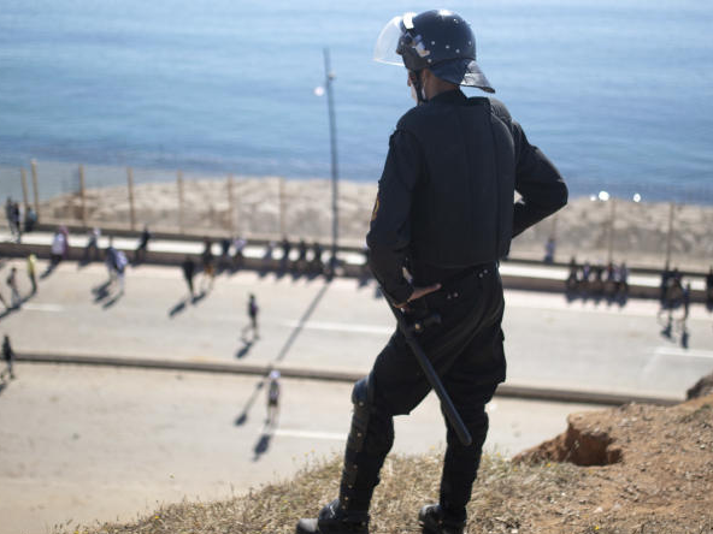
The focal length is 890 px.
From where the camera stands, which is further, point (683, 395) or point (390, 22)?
point (683, 395)

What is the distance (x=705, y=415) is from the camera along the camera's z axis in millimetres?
8921

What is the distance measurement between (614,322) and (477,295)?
21776 mm

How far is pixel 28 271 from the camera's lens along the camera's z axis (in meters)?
28.2

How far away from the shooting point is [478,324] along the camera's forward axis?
5140mm

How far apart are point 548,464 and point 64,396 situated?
16.0m

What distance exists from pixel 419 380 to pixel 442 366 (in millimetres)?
198

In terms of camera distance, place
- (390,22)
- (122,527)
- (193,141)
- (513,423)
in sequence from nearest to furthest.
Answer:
(390,22)
(122,527)
(513,423)
(193,141)

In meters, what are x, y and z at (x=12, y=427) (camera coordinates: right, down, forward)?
(-7.60, 3.54, 20.04)

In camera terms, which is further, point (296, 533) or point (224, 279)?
point (224, 279)

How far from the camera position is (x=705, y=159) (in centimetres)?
5509

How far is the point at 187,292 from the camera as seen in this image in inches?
1084

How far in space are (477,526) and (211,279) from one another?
2222 cm

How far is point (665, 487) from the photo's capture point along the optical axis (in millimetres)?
7006

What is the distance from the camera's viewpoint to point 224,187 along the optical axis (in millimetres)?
41815

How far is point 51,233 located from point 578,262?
1839 cm

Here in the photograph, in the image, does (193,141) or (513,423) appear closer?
(513,423)

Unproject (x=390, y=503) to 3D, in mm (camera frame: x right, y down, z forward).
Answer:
(254, 1737, 6662)

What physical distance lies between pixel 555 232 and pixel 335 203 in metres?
7.99

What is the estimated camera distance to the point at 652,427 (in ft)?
28.9

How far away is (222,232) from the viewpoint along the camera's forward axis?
31.8 metres

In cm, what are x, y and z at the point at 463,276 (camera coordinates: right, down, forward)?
(61, 5, 508)

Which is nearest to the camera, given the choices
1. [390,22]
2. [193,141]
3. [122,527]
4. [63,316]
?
[390,22]
